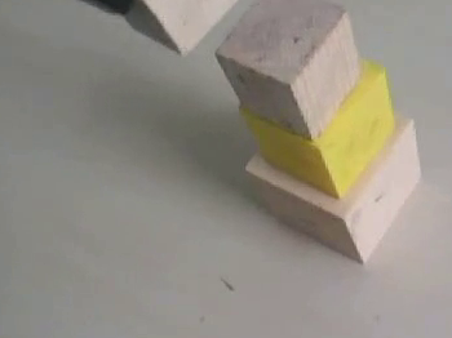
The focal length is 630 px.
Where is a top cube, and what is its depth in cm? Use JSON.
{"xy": [289, 61], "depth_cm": 30.4}
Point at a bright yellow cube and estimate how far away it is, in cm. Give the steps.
Location: (329, 160)
Opposite edges: (269, 161), (392, 114)
Size in the image = √((392 - 269)² + (161 - 114)²) = 132 px
Real size ≈ 8.1 cm
Depth = focal length × real size / size in the image = 630 × 8.1 / 132 = 38.7 cm
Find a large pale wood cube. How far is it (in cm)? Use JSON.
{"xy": [353, 222], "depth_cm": 40.2}
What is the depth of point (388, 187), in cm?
42.3
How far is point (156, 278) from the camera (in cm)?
50.5
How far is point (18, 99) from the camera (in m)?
0.625
